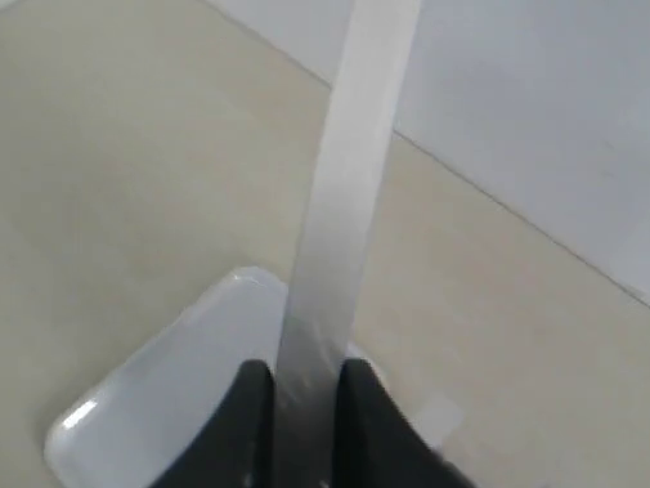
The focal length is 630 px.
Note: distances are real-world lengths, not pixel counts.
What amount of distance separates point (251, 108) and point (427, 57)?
244 mm

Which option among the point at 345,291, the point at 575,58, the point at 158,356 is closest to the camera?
the point at 345,291

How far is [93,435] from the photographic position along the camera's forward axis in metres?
0.568

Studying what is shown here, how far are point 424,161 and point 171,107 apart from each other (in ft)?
1.047

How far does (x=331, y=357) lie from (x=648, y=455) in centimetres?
56.3

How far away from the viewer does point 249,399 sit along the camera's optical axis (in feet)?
0.322

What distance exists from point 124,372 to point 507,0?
1.559 ft

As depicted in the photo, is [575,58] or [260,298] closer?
[575,58]

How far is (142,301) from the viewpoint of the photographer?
639mm

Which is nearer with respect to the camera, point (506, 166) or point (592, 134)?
point (592, 134)

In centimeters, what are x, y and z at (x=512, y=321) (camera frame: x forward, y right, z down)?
(64.0, 18.7, 7.7)

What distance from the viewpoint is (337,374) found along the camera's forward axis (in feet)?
0.359

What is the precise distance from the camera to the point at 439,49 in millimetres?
630

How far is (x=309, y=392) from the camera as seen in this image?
109 millimetres

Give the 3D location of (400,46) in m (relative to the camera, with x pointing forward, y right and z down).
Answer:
(0.106, 0.013, -0.033)

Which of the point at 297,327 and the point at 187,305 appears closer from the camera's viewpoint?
the point at 297,327

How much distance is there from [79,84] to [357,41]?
79.1cm

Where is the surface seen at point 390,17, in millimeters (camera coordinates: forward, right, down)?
(106, 11, -38)

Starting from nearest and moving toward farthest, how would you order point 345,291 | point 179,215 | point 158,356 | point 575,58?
point 345,291, point 575,58, point 158,356, point 179,215

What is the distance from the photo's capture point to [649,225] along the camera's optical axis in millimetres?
579

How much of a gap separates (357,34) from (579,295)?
61.2cm

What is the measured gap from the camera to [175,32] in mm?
867

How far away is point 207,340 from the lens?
24.44 inches
